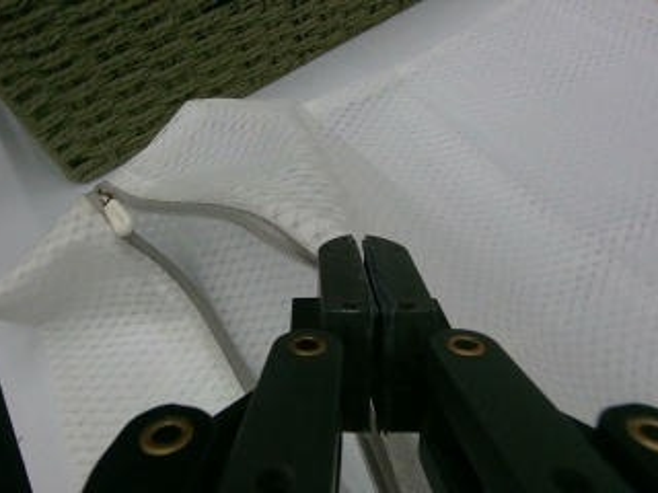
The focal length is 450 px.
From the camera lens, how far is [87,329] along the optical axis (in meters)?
0.233

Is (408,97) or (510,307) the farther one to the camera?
(408,97)

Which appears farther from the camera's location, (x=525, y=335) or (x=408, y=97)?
(x=408, y=97)

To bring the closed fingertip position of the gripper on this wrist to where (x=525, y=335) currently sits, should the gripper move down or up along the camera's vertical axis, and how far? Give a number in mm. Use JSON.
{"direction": "down", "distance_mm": 37}

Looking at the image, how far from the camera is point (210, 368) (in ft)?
0.711

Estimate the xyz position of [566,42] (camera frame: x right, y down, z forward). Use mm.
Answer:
(170, -146, 320)

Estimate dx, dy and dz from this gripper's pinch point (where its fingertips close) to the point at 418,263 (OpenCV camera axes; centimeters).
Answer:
(4.1, 0.3, 12.8)

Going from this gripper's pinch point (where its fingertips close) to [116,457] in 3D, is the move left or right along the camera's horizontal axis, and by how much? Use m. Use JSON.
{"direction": "left", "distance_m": 0.032}

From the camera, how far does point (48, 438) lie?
20.9cm

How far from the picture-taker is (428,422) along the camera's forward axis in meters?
0.075

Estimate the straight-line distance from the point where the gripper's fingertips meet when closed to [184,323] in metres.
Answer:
0.145

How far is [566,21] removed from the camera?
0.332 meters

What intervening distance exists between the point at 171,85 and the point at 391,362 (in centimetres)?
25.8

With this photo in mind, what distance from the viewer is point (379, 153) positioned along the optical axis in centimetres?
28.3

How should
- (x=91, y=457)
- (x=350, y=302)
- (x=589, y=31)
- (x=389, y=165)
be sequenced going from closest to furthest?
(x=350, y=302) → (x=91, y=457) → (x=389, y=165) → (x=589, y=31)

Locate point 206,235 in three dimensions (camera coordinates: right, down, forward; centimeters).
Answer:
(-6.8, -0.6, 24.6)

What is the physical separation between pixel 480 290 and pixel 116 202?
182 mm

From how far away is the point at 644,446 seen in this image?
0.053 meters

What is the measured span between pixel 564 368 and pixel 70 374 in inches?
9.46

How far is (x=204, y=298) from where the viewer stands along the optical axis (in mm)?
236

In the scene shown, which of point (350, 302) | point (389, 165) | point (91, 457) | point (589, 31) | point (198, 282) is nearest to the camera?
point (350, 302)

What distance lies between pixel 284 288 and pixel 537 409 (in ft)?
0.600

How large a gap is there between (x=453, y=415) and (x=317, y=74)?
305mm

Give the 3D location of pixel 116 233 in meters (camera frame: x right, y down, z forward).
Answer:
(-0.099, -0.006, 0.205)

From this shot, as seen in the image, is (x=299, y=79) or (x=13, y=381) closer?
(x=13, y=381)

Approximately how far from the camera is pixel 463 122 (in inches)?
11.42

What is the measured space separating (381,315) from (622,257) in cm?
20.5
